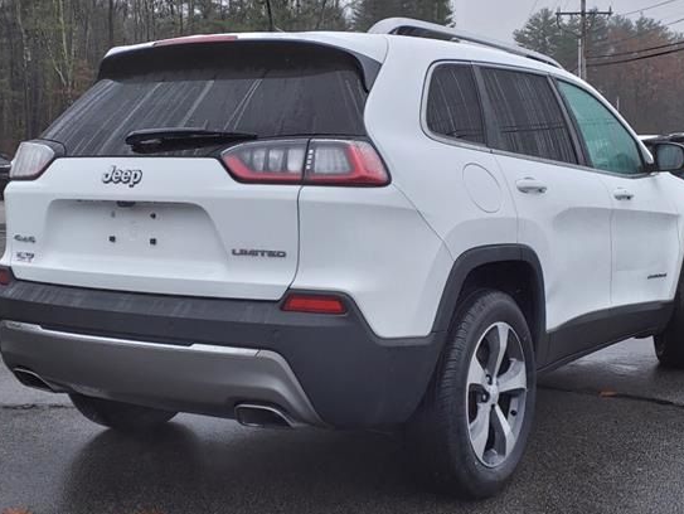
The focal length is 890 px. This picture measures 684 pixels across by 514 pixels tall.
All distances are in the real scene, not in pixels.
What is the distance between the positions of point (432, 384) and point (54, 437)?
2.16 meters

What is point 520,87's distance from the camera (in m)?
4.06

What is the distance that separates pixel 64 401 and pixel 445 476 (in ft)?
8.68

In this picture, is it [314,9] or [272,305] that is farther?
[314,9]

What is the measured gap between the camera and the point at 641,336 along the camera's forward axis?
16.4 ft

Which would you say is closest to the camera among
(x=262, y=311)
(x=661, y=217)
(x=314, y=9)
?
(x=262, y=311)

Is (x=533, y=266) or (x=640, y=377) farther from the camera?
(x=640, y=377)

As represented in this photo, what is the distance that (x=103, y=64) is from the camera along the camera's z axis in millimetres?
3706

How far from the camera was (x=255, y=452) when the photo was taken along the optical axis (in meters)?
4.16

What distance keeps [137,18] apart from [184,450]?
54.3m

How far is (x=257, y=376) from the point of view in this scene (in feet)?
9.54

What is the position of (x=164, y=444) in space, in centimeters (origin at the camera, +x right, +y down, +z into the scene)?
(-85, 90, 430)

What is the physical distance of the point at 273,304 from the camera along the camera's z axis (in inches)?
114

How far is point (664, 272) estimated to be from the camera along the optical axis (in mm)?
5058

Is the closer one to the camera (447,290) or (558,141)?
(447,290)

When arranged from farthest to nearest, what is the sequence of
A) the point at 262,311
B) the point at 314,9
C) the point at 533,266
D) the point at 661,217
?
1. the point at 314,9
2. the point at 661,217
3. the point at 533,266
4. the point at 262,311

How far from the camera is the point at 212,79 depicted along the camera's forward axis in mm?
3326

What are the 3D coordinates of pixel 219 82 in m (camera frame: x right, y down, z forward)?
(-0.45, -0.65, 3.30)

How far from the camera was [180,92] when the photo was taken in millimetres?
3362

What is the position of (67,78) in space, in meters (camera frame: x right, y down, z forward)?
(-15.14, -9.83, 48.96)

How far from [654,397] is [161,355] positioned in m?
3.20

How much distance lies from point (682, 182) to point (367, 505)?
10.6 feet

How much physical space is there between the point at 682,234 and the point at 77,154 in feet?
11.7
